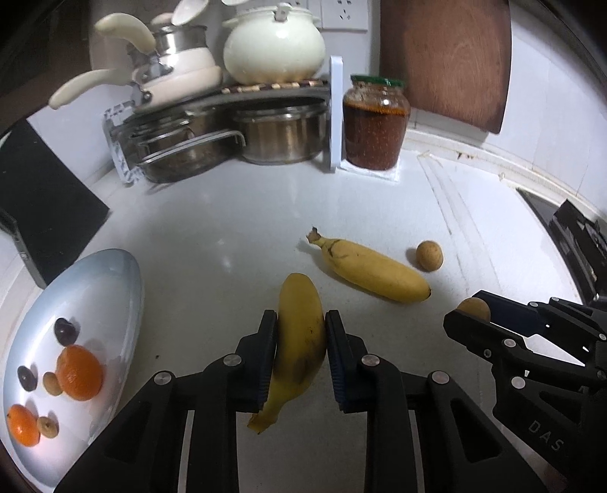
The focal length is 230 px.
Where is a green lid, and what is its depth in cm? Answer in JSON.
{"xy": [393, 82], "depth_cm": 22.9}
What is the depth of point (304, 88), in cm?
23.7
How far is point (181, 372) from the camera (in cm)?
13.8
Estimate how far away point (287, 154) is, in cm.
33.6
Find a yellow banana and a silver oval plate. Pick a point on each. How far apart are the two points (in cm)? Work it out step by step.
Yellow banana: at (359, 264), depth ≈ 17.3 cm
Silver oval plate: at (112, 286), depth ≈ 18.2 cm
Gap across the image ≈ 24.0 cm
Depth gap = 18.2 − 17.3 = 0.9 cm
Straight-line distance = √(gap across the image² + depth gap²) = √(24.0² + 0.9²) = 24.0 cm
